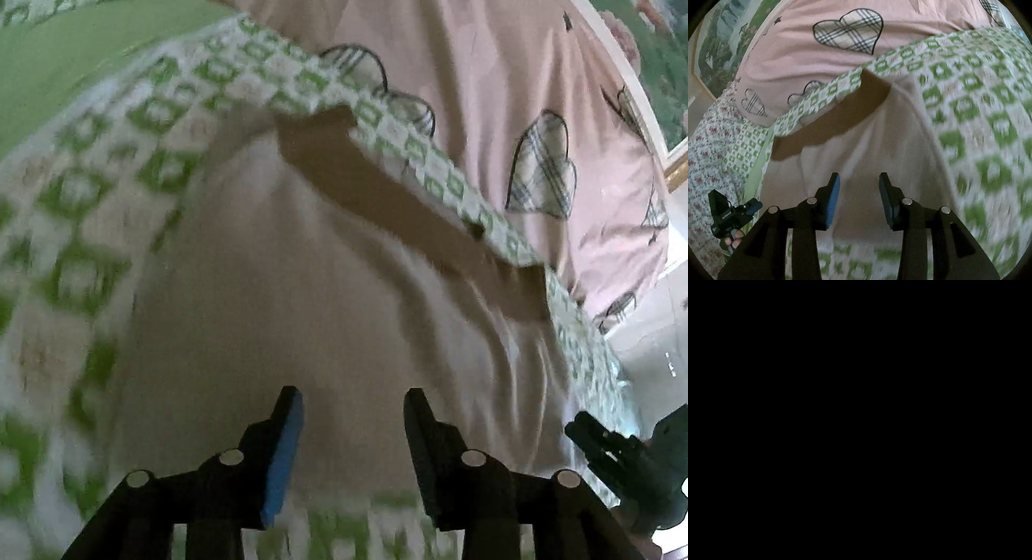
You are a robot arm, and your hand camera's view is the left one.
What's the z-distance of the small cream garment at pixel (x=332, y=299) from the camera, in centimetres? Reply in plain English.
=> In this image, the depth of the small cream garment at pixel (x=332, y=299) is roughly 19.3 centimetres.
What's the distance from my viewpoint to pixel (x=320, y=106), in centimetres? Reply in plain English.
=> Measured from the camera, pixel (x=320, y=106) is 32.4 centimetres away.
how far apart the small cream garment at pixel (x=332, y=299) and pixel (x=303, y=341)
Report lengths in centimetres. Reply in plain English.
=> Pixel (x=303, y=341) lies at a distance from the small cream garment at pixel (x=332, y=299) of about 3.4 centimetres.
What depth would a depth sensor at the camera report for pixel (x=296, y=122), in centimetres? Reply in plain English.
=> The distance from the camera to pixel (x=296, y=122) is 25.7 centimetres.
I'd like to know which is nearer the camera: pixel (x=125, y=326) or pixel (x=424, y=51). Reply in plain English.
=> When pixel (x=125, y=326) and pixel (x=424, y=51) are compared by distance to the camera, the closer is pixel (x=125, y=326).
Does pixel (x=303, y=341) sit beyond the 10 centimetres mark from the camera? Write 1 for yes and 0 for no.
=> 1
